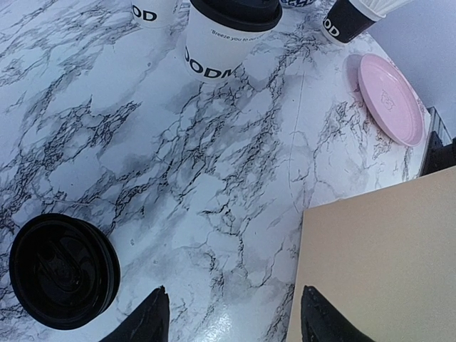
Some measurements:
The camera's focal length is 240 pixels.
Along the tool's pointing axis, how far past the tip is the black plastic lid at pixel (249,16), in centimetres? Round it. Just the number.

15

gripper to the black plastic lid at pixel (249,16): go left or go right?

right

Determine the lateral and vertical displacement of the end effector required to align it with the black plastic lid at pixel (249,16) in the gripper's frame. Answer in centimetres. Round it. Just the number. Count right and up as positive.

(1, 14)

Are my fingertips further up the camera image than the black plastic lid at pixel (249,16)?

no

